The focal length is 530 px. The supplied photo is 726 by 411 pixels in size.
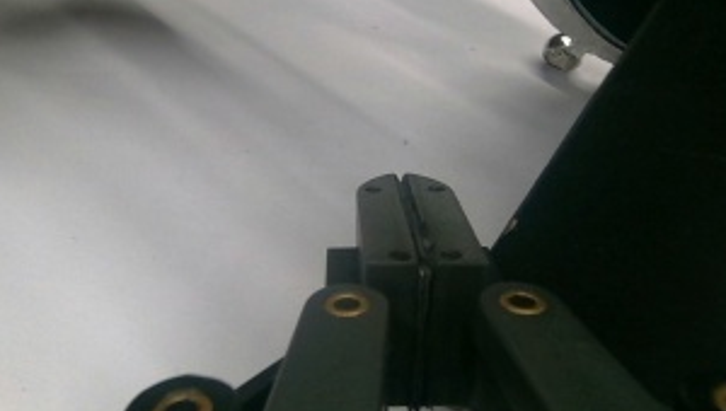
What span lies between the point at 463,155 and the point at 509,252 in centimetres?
7.0

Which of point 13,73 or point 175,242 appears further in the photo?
point 13,73

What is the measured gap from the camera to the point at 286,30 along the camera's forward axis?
0.571 feet

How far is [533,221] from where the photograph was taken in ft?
0.249

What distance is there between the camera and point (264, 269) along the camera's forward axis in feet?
0.407

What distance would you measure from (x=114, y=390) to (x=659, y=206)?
0.342 feet

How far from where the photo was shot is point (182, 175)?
0.138m

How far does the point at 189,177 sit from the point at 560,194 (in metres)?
0.098

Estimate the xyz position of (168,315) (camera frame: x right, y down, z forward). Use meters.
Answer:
(-0.043, 0.024, 0.117)

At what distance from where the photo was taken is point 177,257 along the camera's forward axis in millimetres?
125

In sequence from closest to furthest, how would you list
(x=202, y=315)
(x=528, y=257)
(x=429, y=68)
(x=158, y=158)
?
(x=528, y=257)
(x=202, y=315)
(x=158, y=158)
(x=429, y=68)

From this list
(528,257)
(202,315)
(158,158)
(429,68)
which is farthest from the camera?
(429,68)

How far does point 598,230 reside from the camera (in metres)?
0.073

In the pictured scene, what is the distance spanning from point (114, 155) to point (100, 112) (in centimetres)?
1.8

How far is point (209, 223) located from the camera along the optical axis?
131mm

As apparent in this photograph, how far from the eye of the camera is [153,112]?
0.494 feet

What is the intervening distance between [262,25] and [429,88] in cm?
6.2

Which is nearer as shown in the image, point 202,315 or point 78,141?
point 202,315

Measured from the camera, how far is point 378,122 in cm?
15.2

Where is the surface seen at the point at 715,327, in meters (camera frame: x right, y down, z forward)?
(0.047, 0.016, 0.072)

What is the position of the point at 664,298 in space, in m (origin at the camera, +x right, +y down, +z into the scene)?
(0.041, 0.013, 0.073)

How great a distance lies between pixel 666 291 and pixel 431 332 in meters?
0.032

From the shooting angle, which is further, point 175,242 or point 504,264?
point 175,242
